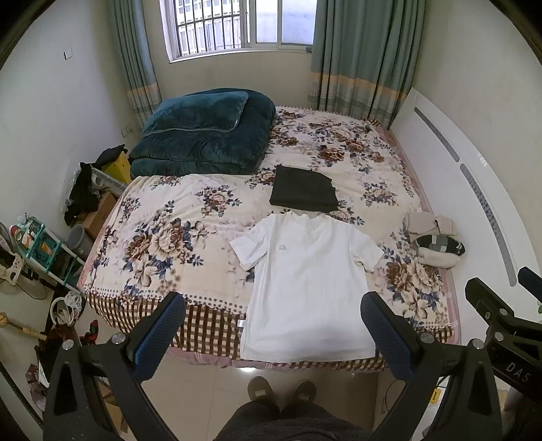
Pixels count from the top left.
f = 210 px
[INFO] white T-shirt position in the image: x=306, y=283
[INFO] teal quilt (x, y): x=202, y=134
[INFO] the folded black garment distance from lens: 0.96 m
